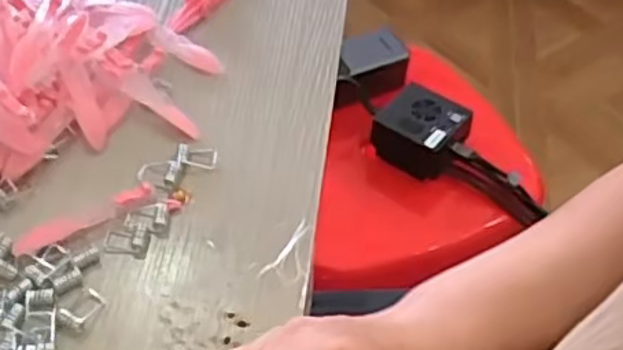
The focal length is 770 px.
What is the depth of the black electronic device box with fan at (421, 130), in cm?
76.4
